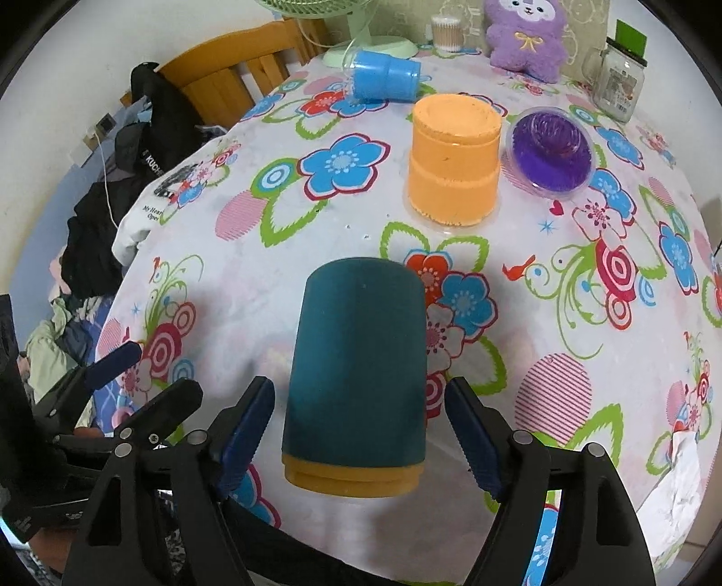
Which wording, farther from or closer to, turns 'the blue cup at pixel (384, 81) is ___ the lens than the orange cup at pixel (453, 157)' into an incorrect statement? closer to
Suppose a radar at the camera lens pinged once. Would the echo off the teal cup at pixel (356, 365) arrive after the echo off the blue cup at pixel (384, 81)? no
